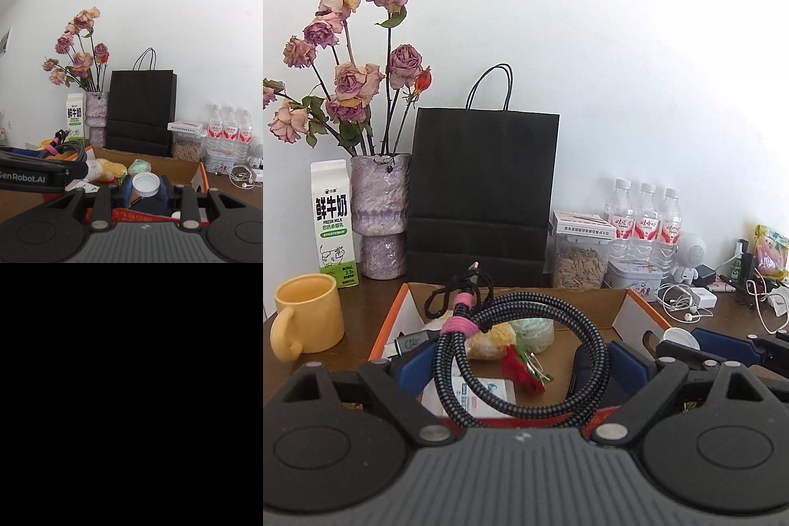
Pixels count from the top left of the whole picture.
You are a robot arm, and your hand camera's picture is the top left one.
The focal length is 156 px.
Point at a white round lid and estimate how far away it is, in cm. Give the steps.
Position in the image: (146, 183)
Edge pixels: (144, 172), (148, 197)
Size in pixels = sqrt((148 - 144)**2 + (197 - 172)**2) = 25 px
Actual size ~ 2.1 cm
Depth = focal length * actual size / size in pixels = 156 * 2.1 / 25 = 13.1 cm
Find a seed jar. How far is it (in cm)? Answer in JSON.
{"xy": [187, 146], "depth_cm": 52.0}
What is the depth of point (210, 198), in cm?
8.0
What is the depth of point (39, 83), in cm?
84.9
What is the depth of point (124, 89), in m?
0.558
